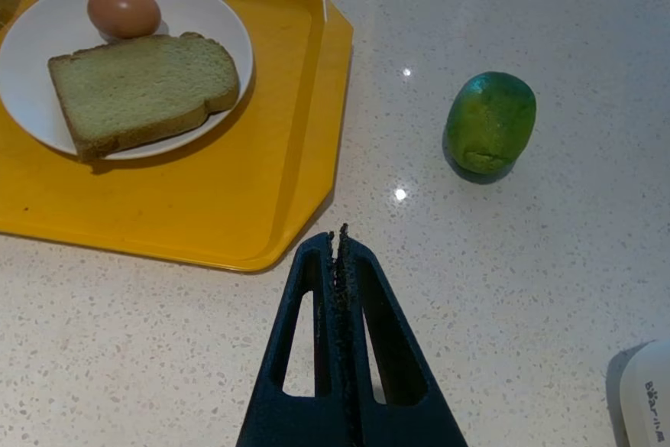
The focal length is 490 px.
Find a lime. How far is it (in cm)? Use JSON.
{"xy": [492, 111], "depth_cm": 32.8}
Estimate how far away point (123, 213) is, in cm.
34.2
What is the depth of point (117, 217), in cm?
34.0
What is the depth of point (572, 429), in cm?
30.2
